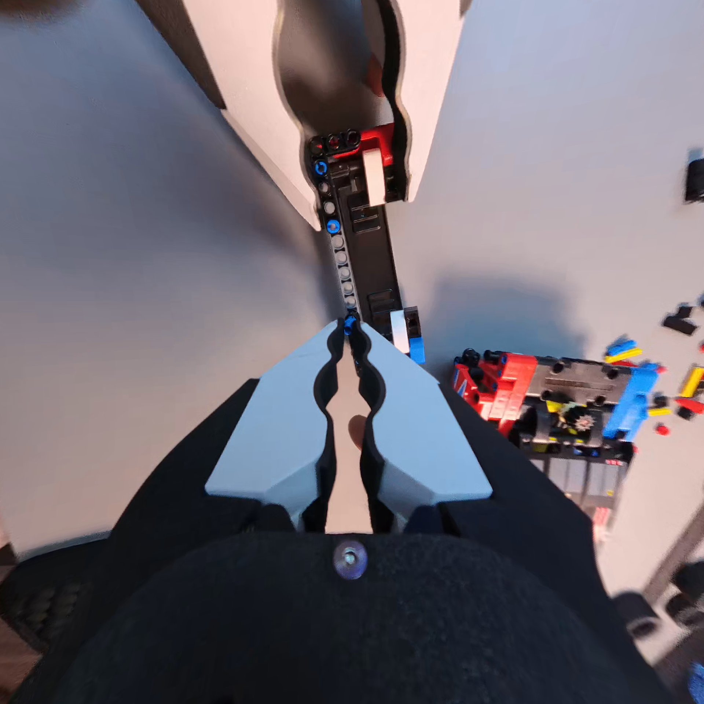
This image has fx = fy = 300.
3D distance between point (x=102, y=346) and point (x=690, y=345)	39 cm
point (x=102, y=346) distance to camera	18 cm
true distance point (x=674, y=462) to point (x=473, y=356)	23 cm
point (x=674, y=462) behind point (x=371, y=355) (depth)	14 cm
